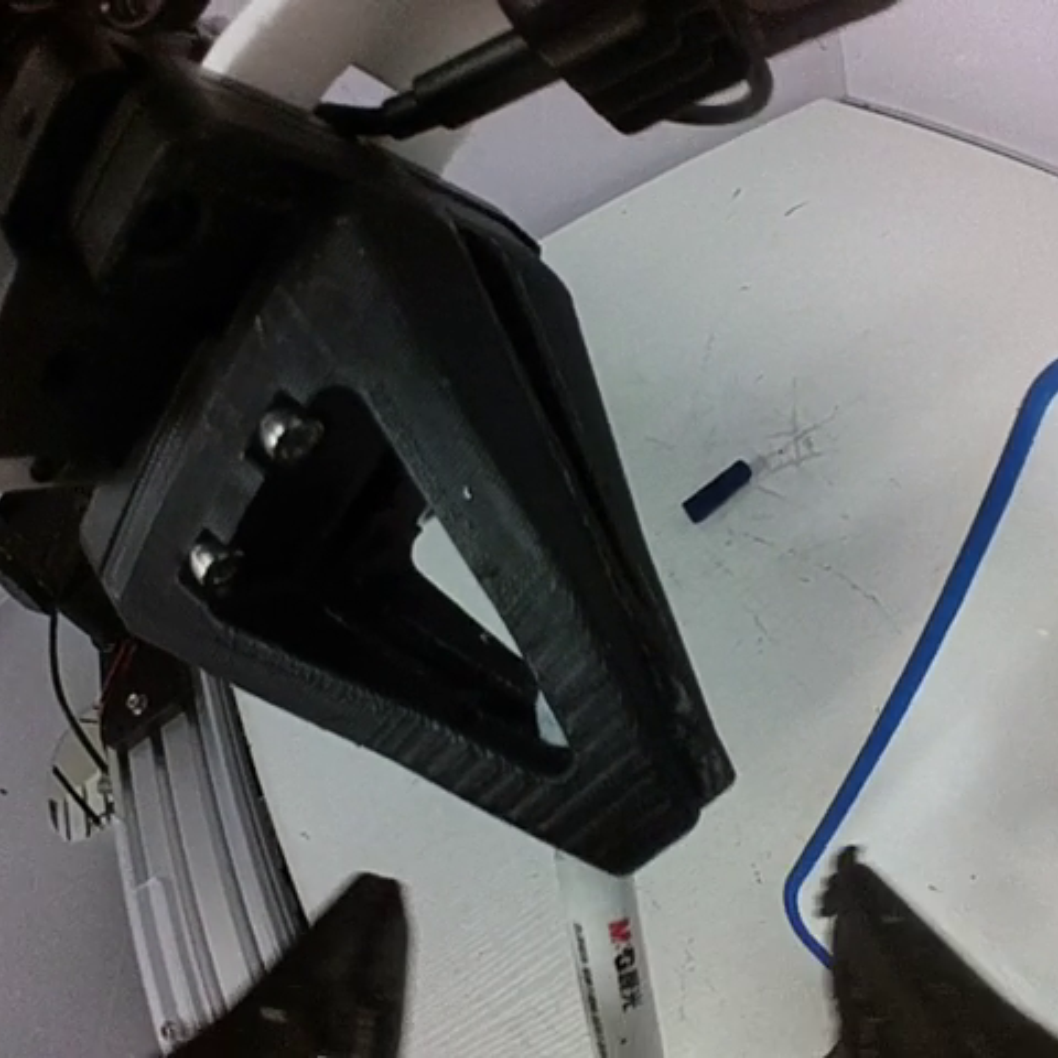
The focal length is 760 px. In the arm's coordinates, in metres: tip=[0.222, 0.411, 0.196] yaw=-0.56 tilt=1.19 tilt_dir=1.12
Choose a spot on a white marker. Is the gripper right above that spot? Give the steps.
White marker: pixel (611, 962)
Spot straight below the gripper: (626, 909)
Gap right in the image ≈ -0.002 m
Gap up in the image ≈ -0.007 m
Image right, in the arm's axes = (cos(yaw), sin(yaw)) = (cos(-0.56), sin(-0.56)) = (0.847, -0.531)
Image up, in the arm's axes = (-sin(yaw), cos(yaw)) = (0.531, 0.847)
Move = gap right × image right + gap up × image up = -0.002 × (0.847, -0.531) + (-0.007) × (0.531, 0.847) = (-0.005, -0.005) m
Target = tip + move = (0.222, 0.411) + (-0.005, -0.005) = (0.217, 0.406) m
Length of the move = √((-0.005)² + (-0.005)²) = 0.007 m
Lined up (within 0.02 m)? 0.007 < 0.02, so yes
